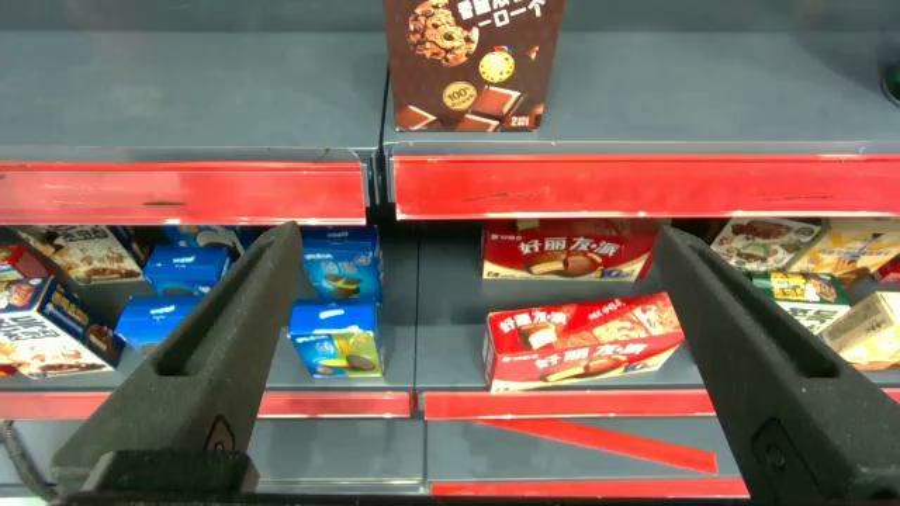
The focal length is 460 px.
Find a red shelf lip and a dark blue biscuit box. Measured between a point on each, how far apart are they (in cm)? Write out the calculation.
Red shelf lip: pixel (454, 187), depth ≈ 28.4 cm
Dark blue biscuit box: pixel (186, 269), depth ≈ 55.8 cm
Difference across the image ≈ 32.7 cm
Depth difference = 55.8 − 28.4 = 27.4 cm
Total distance = √(difference across the image² + depth difference²) = √(32.7² + 27.4²) = 42.7 cm
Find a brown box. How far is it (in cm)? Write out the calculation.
Pixel: (470, 47)
Edge pixels: (390, 66), (551, 66)
Size in pixels = 551 − 390 = 161 px
True size ≈ 8.9 cm
Distance from the camera = focal length × true size ÷ size in pixels = 460 × 8.9 ÷ 161 = 25.4 cm
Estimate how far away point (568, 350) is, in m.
0.525
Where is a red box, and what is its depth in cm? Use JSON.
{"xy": [557, 345], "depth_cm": 52.3}
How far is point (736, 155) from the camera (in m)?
0.281
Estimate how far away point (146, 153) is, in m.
0.292
